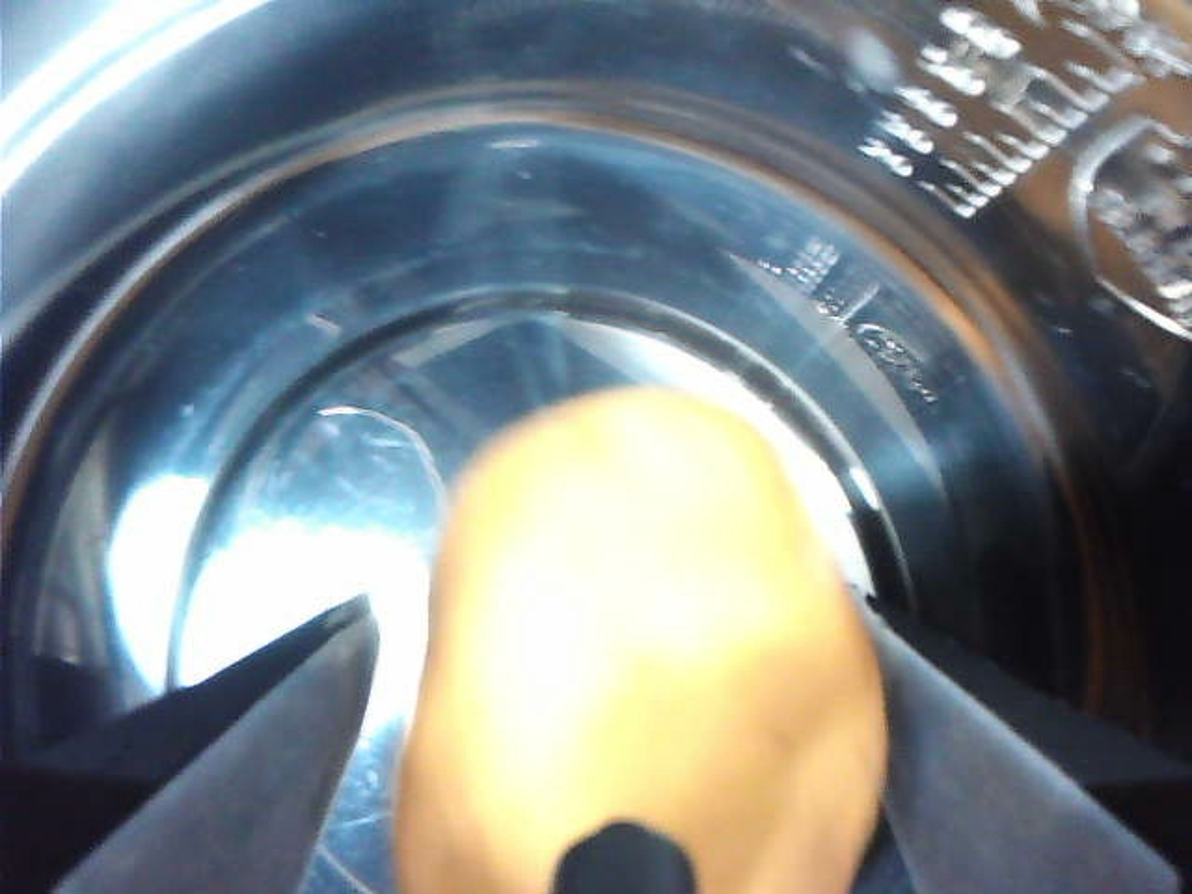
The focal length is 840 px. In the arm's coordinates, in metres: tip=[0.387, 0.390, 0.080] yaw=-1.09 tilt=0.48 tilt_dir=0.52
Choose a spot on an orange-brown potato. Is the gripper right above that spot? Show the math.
Orange-brown potato: at (643, 632)
Spot straight below the gripper: (610, 606)
Gap right in the image ≈ 0.004 m
Gap up in the image ≈ 0.001 m
Image right, in the arm's axes = (cos(yaw), sin(yaw)) = (cos(-1.09), sin(-1.09)) = (0.462, -0.887)
Image up, in the arm's axes = (-sin(yaw), cos(yaw)) = (0.887, 0.462)
Move = gap right * image right + gap up * image up = 0.004 * (0.462, -0.887) + 0.001 * (0.887, 0.462) = (0.003, -0.003) m
New position = tip + move = (0.387, 0.390) + (0.003, -0.003) = (0.390, 0.387) m
Length of the move = sqrt(0.003^2 + (-0.003)^2) = 0.004 m
Lined up (within 0.02 m)? 0.004 < 0.02, so yes
